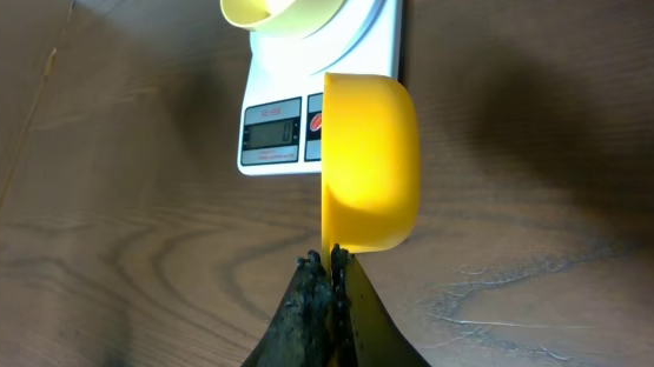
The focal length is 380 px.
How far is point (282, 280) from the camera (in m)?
0.299
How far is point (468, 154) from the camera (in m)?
0.244
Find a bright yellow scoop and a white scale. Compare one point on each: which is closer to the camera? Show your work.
Bright yellow scoop: pixel (370, 139), depth: about 11.0 cm
White scale: pixel (354, 45), depth: about 29.7 cm
Depths: 11.0 < 29.7
Closer: bright yellow scoop
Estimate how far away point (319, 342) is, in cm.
6.0
